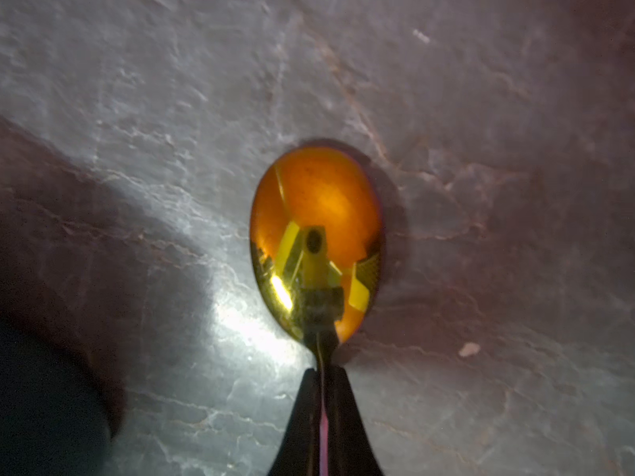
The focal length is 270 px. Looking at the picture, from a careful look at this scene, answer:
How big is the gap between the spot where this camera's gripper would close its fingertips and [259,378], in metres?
0.029

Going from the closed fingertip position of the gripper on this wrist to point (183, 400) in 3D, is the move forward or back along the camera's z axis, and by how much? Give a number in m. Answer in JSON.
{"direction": "forward", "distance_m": 0.018}

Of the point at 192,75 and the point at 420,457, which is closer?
the point at 192,75

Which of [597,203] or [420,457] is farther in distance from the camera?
[420,457]

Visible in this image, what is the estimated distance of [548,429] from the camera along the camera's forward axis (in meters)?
0.104

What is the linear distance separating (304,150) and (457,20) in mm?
54

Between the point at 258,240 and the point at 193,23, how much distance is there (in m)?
0.062

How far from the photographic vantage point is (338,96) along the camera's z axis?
0.079 metres

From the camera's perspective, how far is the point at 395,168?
0.083m

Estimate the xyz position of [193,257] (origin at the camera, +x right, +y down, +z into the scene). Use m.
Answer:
(-0.044, 0.006, 0.097)

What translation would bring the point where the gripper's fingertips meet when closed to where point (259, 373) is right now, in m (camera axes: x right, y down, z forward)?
(-0.026, 0.001, 0.011)

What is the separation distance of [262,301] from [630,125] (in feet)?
0.410

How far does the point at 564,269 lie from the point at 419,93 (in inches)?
2.85

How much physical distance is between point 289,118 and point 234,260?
0.159 feet

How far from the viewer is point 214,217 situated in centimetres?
9.2

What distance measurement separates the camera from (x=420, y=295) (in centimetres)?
9.4

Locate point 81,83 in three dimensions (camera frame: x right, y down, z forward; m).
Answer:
(-0.074, -0.045, 0.084)

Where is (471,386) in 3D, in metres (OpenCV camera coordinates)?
(0.059, 0.053, 0.101)

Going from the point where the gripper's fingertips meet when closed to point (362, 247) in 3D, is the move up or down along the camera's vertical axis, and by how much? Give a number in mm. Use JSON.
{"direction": "up", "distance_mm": 46}

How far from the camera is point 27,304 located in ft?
0.353

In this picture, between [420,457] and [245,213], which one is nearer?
[245,213]

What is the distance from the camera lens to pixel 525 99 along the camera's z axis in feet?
0.247

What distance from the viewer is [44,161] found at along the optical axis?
0.302ft

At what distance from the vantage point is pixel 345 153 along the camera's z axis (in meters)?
0.083
